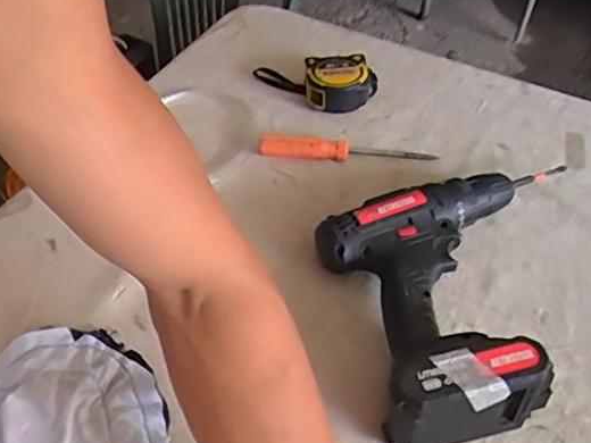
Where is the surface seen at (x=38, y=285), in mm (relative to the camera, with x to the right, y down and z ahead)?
(-213, 53, 526)

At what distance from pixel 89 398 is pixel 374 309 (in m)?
0.225

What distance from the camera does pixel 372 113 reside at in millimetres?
677

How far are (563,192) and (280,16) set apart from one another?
40.7 centimetres

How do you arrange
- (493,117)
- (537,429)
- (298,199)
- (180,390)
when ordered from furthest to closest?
(493,117)
(298,199)
(537,429)
(180,390)

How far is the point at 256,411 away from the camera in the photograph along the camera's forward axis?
0.309 m

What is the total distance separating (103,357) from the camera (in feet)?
1.571

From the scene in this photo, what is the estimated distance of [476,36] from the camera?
2.101 metres

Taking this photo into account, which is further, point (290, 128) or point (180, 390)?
point (290, 128)

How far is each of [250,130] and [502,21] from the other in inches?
68.26

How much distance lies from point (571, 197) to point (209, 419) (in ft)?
1.408

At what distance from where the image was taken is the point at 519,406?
1.398 ft

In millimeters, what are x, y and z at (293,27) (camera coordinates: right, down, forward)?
(-2, -237, 776)

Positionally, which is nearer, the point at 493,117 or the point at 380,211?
the point at 380,211

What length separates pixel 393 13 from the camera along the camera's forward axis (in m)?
2.239

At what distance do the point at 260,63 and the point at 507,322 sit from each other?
0.412 meters

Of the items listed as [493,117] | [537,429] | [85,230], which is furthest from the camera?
[493,117]

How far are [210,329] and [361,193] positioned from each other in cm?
31.4

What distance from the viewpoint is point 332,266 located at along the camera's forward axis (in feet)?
1.736

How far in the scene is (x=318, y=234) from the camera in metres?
0.527

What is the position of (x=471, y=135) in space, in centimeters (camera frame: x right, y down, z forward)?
(18.2, -8.9, 65.7)

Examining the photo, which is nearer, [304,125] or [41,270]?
[41,270]

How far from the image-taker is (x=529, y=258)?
1.829ft
